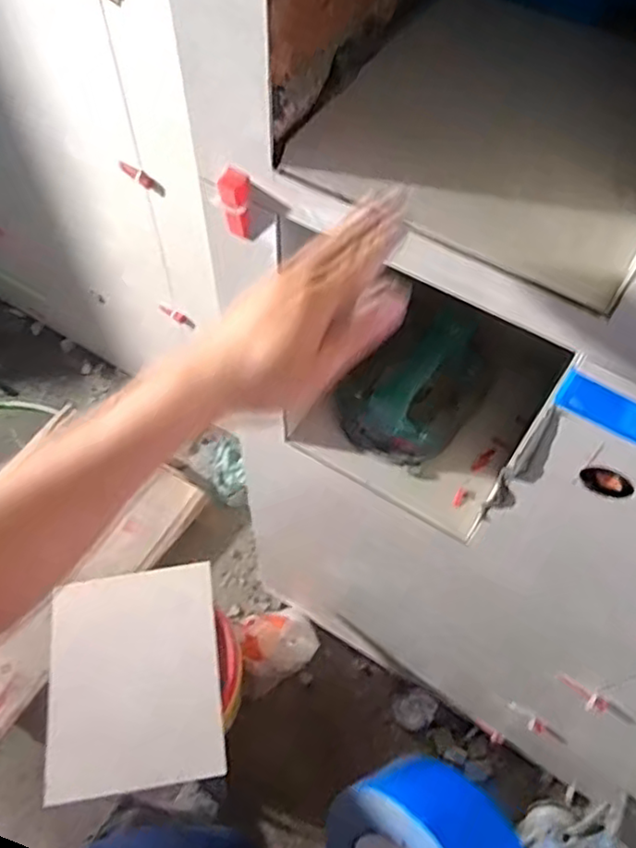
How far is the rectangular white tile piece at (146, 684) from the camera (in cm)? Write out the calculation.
Endpoints: (138, 572), (136, 792)
Real span ≈ 39.7 cm
Span in pixels = sqrt((138 - 136)^2 + (792 - 572)^2) = 220 px
Focal length ≈ 650 px
Distance = focal length * real span / span in pixels = 650 * 39.7 / 220 = 117.3 cm
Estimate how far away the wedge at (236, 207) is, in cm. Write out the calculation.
Endpoints: (233, 167), (233, 235)
Real span ≈ 5.7 cm
Span in pixels = 235 - 167 = 68 px
Distance = focal length * real span / span in pixels = 650 * 5.7 / 68 = 54.5 cm
